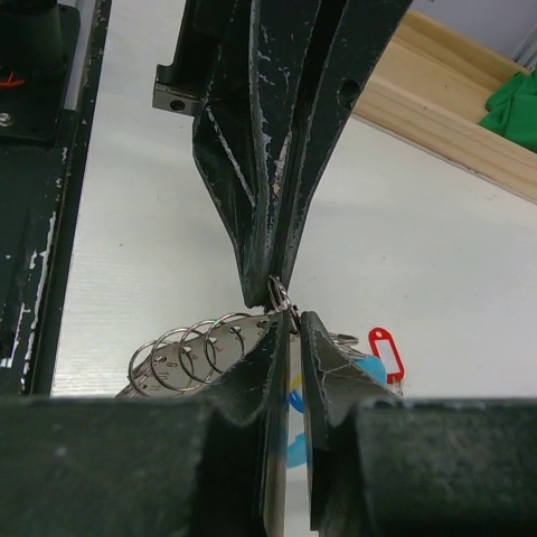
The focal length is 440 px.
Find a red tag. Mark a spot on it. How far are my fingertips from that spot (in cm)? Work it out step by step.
Where the fingertips would meet: pixel (296, 319), depth ≈ 14.9 cm
Red tag: pixel (383, 344), depth ≈ 36.2 cm
Ahead = object depth − fingertip depth = 36.2 − 14.9 = 21.3 cm
Right of the fingertips ≈ 6.9 cm
Down from the fingertips ≈ 4.4 cm
Distance = √(ahead² + right² + down²) = √(21.3² + 6.9² + 4.4²) = 22.8 cm
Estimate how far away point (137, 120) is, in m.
0.406
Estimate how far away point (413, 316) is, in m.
0.391
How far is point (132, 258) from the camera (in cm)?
33.0
